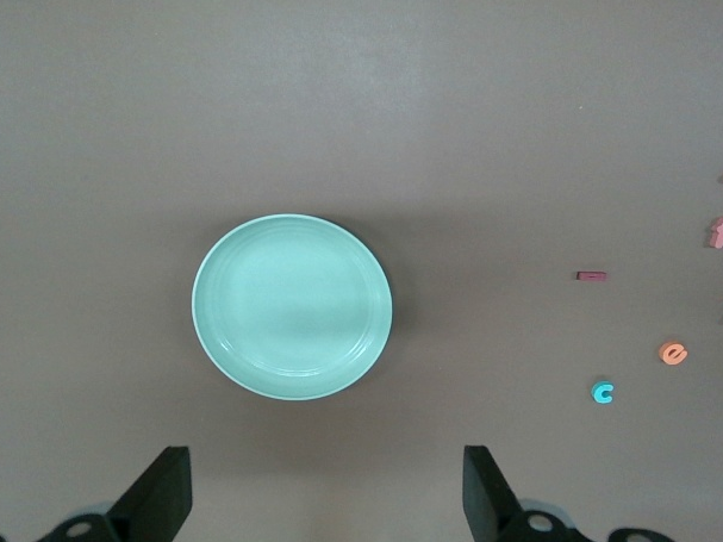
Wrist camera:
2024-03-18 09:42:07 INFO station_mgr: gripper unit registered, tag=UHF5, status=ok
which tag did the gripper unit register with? UHF5
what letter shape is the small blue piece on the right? It's shaped like a letter c.
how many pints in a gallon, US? 8 pints
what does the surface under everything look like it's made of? It looks like a smooth, plain grey material, but the exact type isn't clear.
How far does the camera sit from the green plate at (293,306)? around 47.7 cm
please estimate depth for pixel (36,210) around 44.4 cm
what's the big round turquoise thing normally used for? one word Serving
